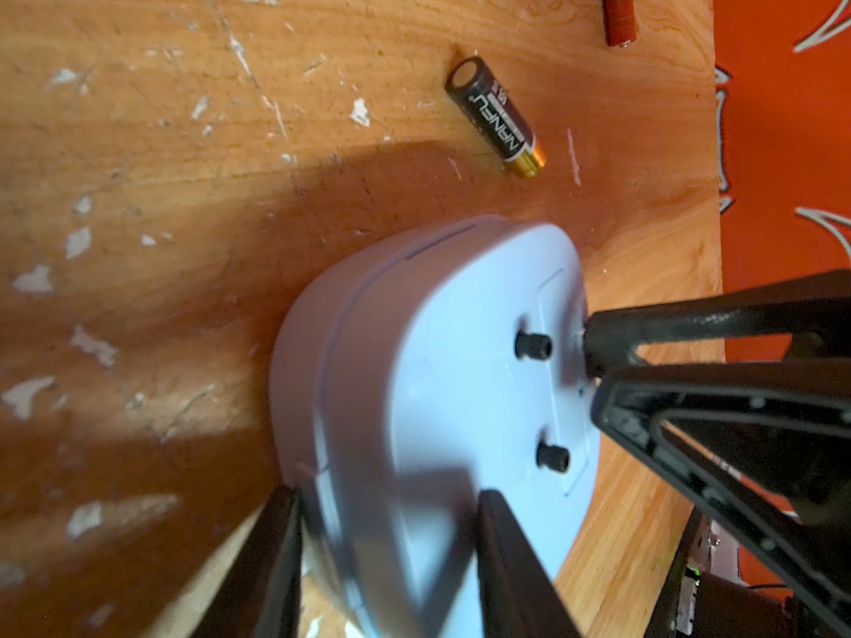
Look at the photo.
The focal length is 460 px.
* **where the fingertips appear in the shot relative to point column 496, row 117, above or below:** Below.
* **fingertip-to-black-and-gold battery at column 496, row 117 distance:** 11.3 centimeters.
